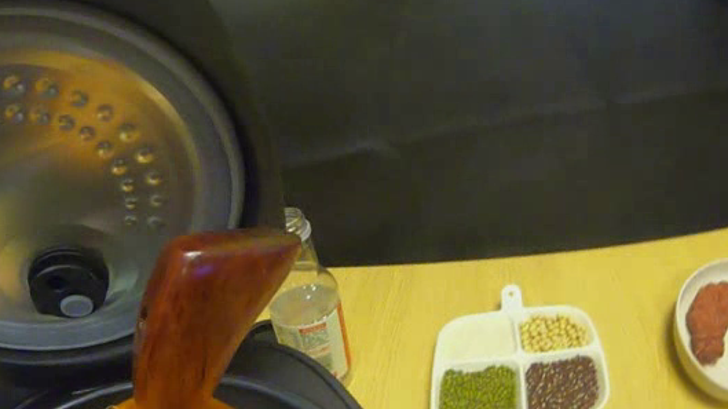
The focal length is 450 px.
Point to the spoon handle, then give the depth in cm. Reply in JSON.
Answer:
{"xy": [198, 314], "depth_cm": 8.2}

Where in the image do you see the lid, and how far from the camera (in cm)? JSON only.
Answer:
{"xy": [24, 175], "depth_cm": 12.0}

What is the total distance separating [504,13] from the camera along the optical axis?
1.674ft

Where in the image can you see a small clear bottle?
(310, 310)

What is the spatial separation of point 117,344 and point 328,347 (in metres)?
0.24

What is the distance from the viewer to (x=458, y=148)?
1.929 feet

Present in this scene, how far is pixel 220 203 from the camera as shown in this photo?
0.16m

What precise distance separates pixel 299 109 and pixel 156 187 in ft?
1.44

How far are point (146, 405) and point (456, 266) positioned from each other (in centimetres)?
54.9

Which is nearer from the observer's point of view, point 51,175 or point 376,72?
point 51,175

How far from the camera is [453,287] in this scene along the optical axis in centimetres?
56.2

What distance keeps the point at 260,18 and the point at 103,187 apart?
0.45 m

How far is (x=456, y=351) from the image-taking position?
437mm

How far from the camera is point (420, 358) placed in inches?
17.73

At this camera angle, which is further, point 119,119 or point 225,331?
point 119,119

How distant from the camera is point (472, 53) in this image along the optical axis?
1.752ft

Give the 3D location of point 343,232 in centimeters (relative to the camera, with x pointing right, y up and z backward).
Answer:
(-2.9, -4.5, -64.3)

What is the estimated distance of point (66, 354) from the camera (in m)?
0.17

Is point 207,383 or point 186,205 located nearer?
point 207,383

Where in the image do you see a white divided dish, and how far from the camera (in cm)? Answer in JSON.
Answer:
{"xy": [516, 375], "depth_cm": 38.6}

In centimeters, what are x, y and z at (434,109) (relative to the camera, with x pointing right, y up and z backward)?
(10.0, 13.5, -56.6)
